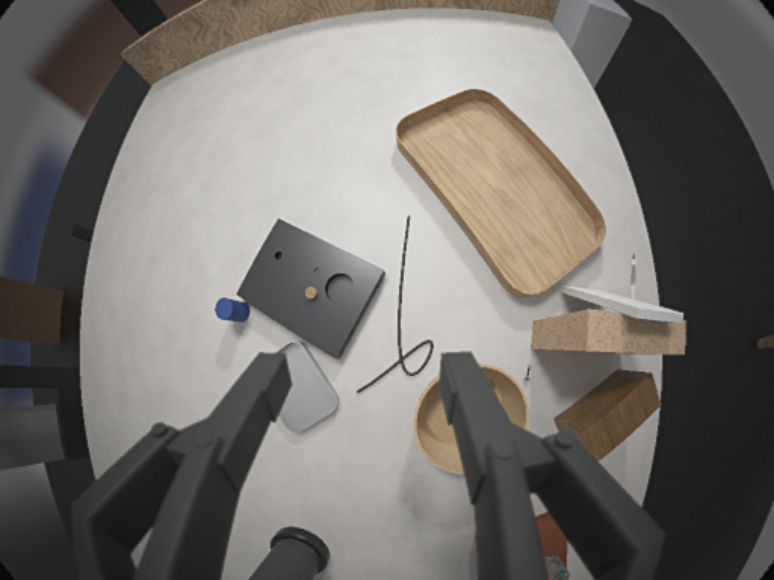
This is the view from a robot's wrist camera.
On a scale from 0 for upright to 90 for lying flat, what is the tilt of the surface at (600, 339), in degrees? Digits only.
90
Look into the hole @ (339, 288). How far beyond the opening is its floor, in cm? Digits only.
1.1
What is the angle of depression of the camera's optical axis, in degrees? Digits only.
79
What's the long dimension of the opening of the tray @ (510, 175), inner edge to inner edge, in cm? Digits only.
30.0
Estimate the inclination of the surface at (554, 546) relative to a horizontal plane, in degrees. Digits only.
0
